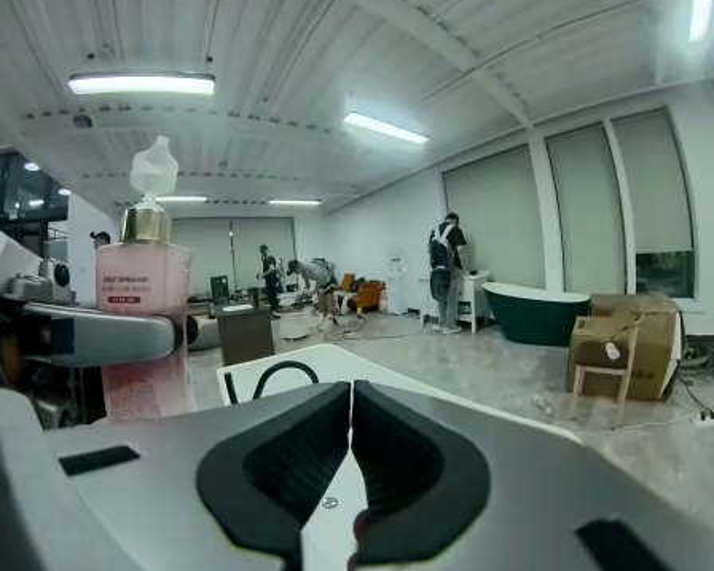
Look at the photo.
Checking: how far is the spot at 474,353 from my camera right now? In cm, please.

251 centimetres

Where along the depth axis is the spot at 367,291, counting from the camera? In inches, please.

199 inches

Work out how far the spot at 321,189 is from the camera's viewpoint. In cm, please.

483 centimetres

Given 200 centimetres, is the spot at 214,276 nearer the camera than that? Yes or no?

no

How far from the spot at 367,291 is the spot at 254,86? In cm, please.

404 centimetres

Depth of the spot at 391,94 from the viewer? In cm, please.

212 centimetres

